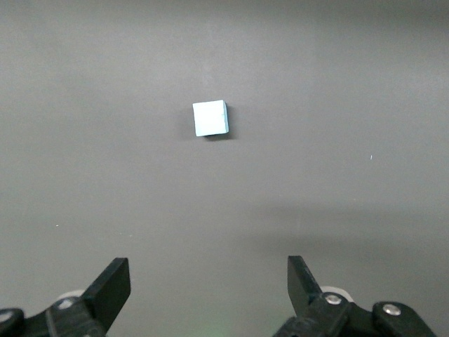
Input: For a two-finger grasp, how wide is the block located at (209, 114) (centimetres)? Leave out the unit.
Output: 6.3
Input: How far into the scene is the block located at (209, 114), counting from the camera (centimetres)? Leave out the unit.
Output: 51.4
